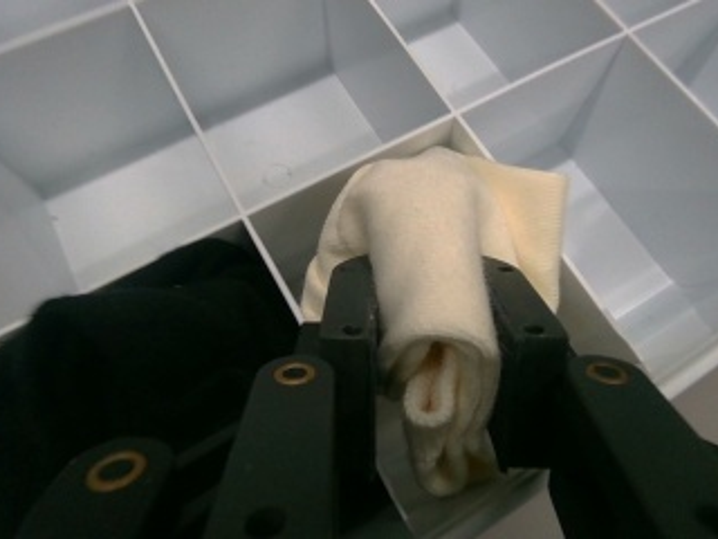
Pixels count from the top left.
- the black sock at pixel (x=99, y=371) ↔ the spot at (x=310, y=113) distance (mm): 136
- the spot at (x=23, y=144) ↔ the rolled cream sock at pixel (x=443, y=241) distance (mm): 151
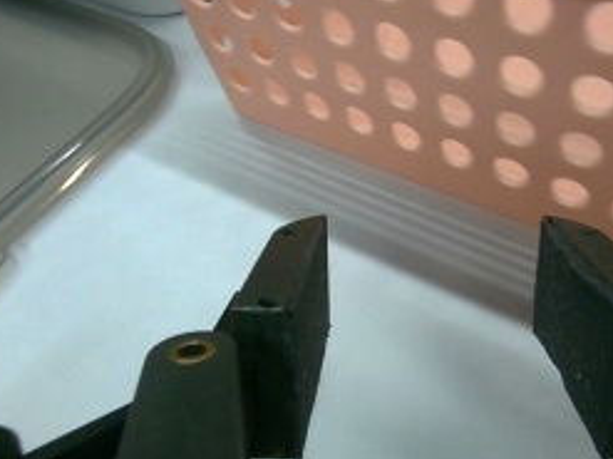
- the spot at (x=301, y=100) ↔ the spot at (x=249, y=333) distance (mm): 103
- the spot at (x=127, y=398) ↔ the spot at (x=105, y=281) distance (mm): 38
